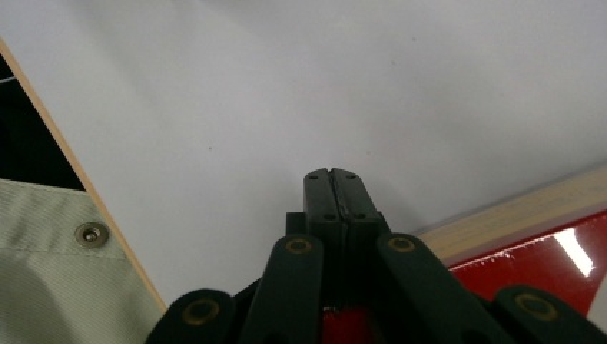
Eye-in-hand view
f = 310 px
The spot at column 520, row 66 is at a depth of 130 mm.
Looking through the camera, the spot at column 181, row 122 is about 141 mm away.
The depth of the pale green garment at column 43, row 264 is 189 mm.
